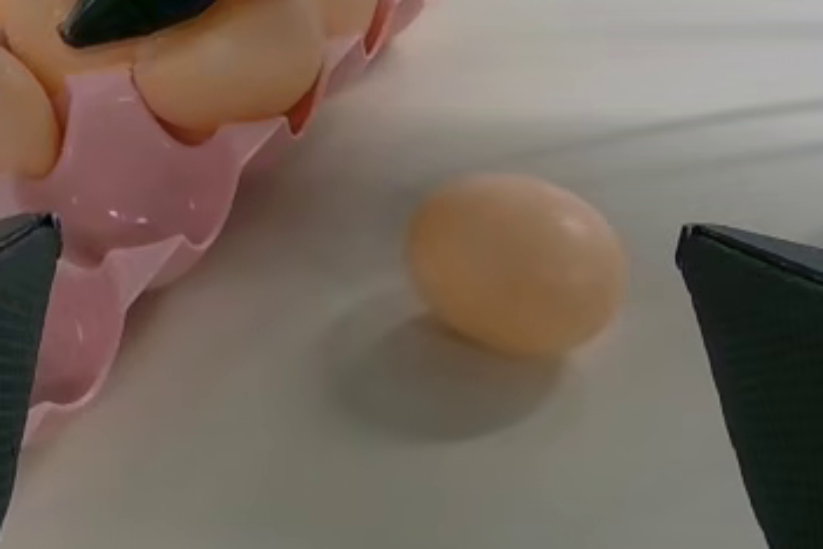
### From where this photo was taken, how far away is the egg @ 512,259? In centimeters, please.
I'd say 18 cm.

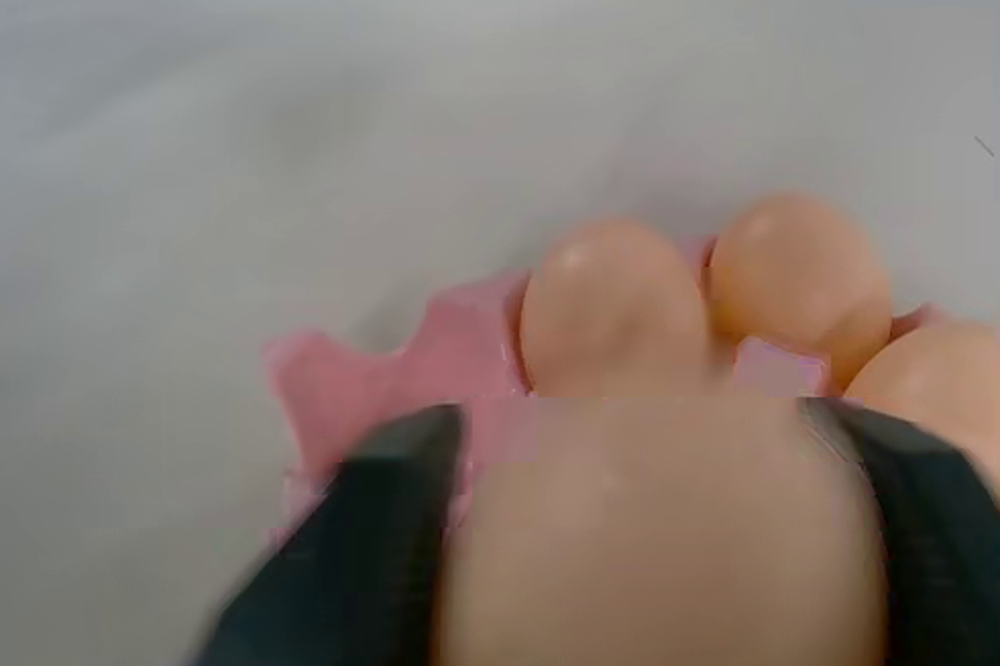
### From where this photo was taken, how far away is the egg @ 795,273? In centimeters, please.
I'd say 15 cm.

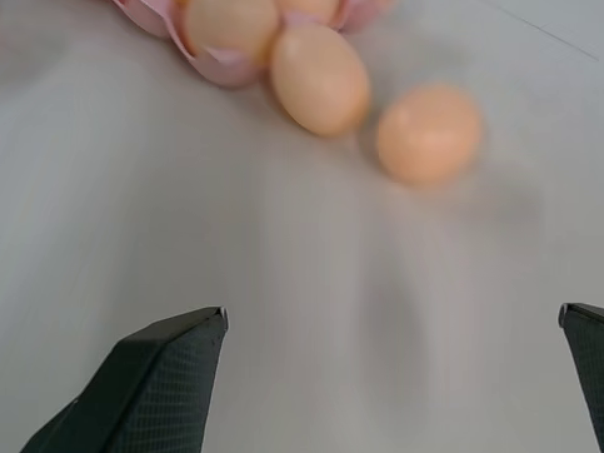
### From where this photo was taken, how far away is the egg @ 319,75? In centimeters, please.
I'd say 21 cm.

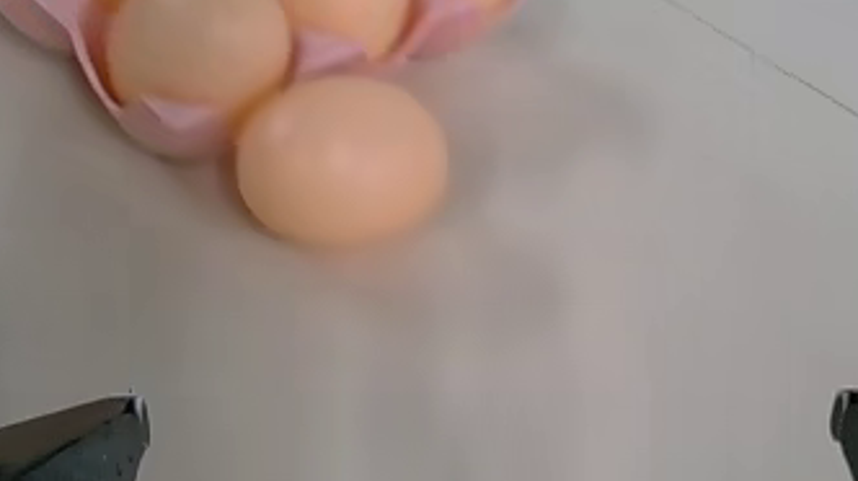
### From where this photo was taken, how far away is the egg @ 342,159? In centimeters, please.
I'd say 22 cm.

